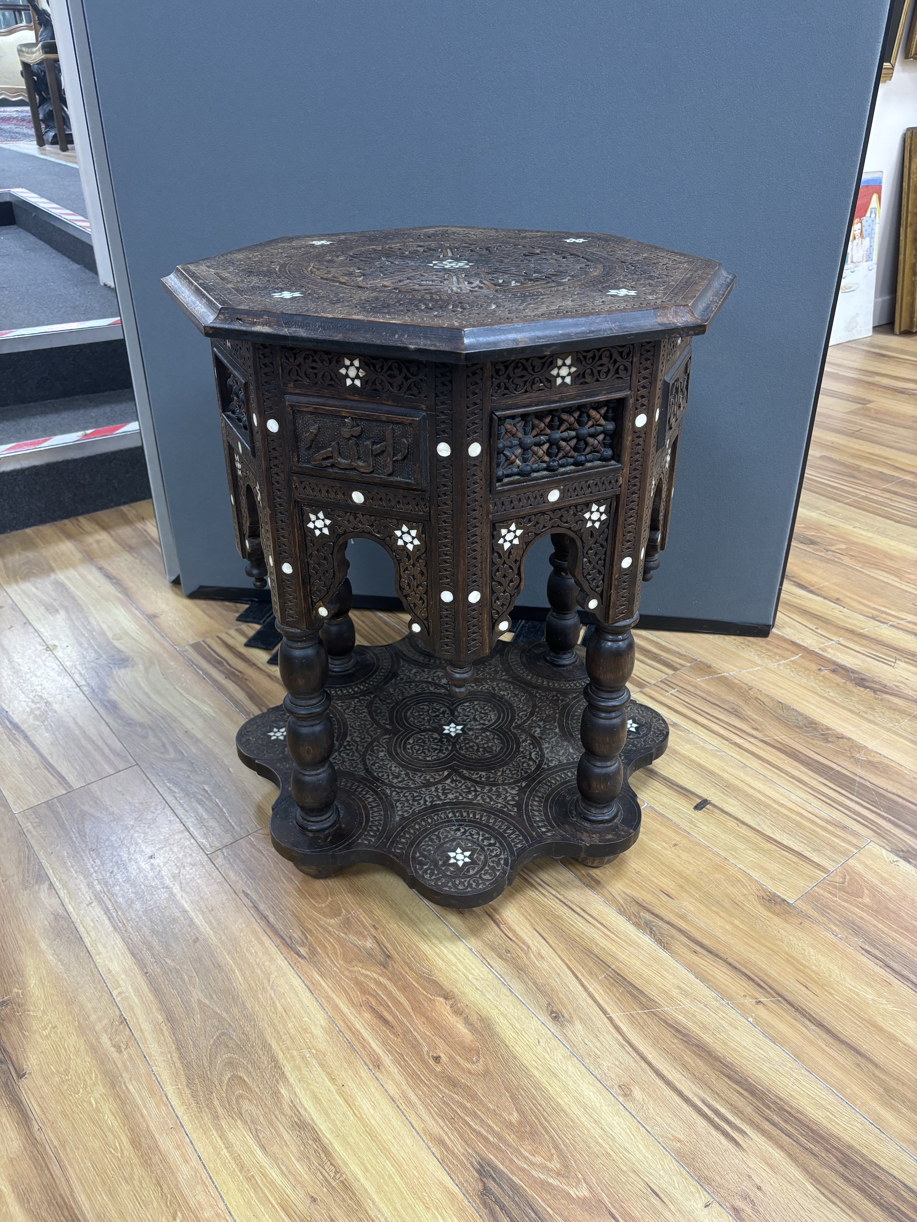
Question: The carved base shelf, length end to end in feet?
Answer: 1.9

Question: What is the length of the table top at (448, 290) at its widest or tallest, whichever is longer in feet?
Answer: 2.0

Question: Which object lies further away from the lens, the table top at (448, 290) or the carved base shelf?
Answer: carved base shelf

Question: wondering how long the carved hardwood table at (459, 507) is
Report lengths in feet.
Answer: 2.5

